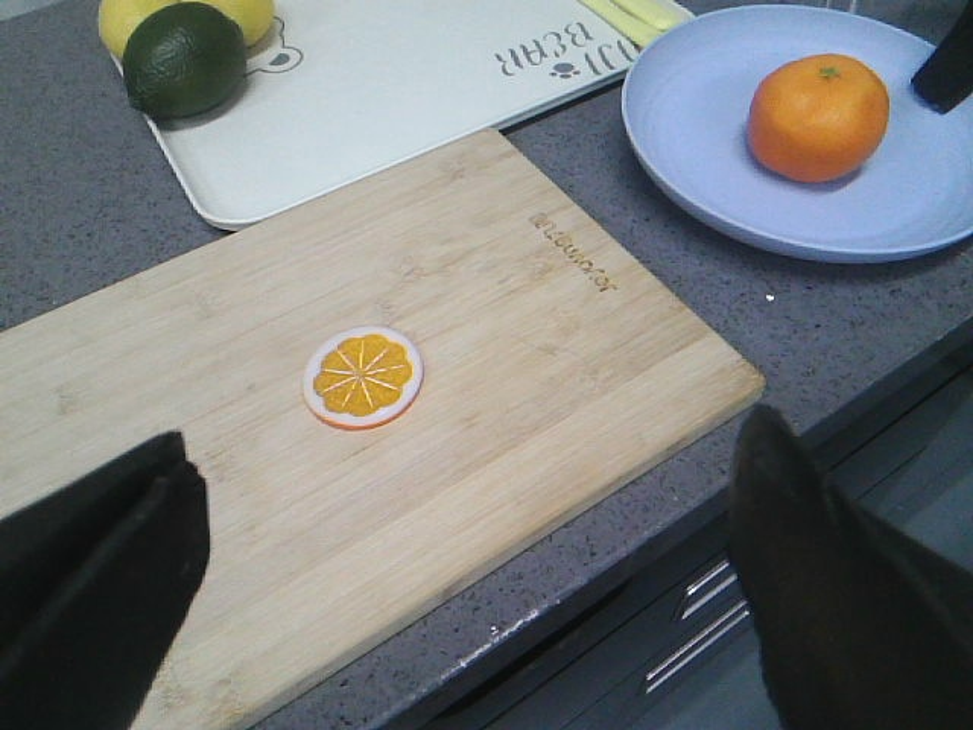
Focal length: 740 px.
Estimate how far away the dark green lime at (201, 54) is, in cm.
46.9
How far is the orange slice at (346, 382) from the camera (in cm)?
34.9
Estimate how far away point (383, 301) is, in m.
0.39
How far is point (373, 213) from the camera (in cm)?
43.3
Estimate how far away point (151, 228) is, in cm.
45.4
